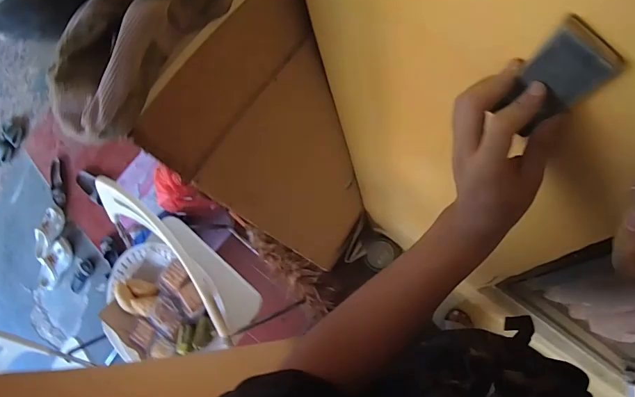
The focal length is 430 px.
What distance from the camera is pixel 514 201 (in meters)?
0.295

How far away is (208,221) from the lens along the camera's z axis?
149.8 cm

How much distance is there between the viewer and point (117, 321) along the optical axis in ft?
3.596

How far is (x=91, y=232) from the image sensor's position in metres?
2.087

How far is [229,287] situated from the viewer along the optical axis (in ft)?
3.477

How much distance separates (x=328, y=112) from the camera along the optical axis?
25.49 inches

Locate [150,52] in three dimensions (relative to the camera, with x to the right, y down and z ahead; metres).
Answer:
(-0.135, -0.115, 0.308)

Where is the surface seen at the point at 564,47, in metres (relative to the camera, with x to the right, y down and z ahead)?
(0.139, -0.092, 0.208)

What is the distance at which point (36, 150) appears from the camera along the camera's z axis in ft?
7.110

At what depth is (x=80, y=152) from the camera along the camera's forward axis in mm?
2048

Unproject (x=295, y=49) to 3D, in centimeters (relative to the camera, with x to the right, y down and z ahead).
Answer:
(-3.0, -17.6, 48.7)

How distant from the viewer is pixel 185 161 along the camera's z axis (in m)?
0.430
